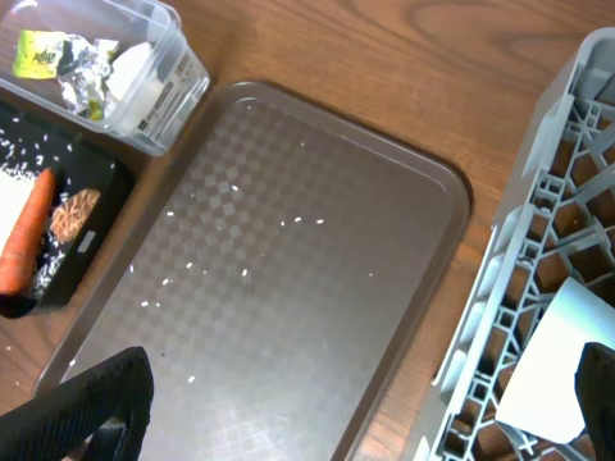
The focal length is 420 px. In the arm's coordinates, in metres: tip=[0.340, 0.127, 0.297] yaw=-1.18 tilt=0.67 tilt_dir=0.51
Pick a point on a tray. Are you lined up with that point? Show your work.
Tray: at (268, 301)
Where the gripper would land if it went straight down: (395, 343)
Error right in the picture ≈ -0.124 m
Error up in the picture ≈ 0.038 m
Picture right, in the arm's axes = (cos(yaw), sin(yaw)) = (cos(-1.18), sin(-1.18)) = (0.381, -0.925)
Picture up, in the arm's axes = (-sin(yaw), cos(yaw)) = (0.925, 0.381)
Move = error right × picture right + error up × picture up = -0.124 × (0.381, -0.925) + 0.038 × (0.925, 0.381) = (-0.012, 0.129) m
New position = tip + move = (0.340, 0.127) + (-0.012, 0.129) = (0.328, 0.256) m
Length of the move = √((-0.012)² + 0.129²) = 0.130 m
Lined up (within 0.02 m)? 0.130 ≥ 0.02, so no
